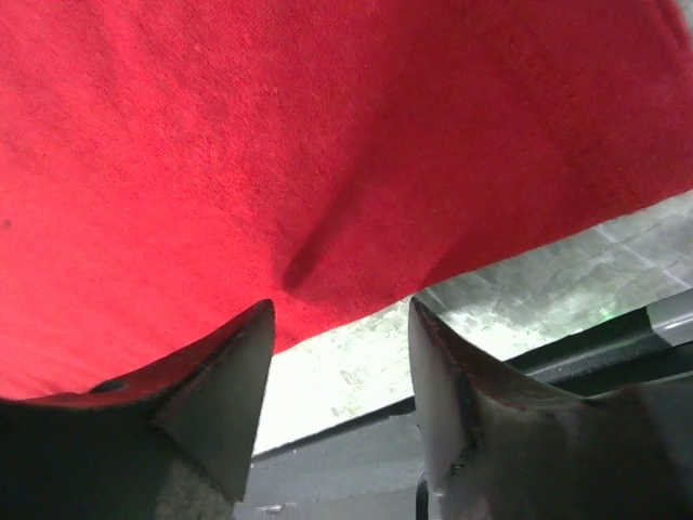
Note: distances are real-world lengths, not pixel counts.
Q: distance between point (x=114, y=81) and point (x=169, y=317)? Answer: approx 11.8 cm
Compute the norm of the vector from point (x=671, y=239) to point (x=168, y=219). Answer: Approximately 15.0 cm.
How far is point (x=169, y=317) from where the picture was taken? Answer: Its depth is about 20.0 cm.
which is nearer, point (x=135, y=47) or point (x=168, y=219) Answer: Point (x=135, y=47) is in front.
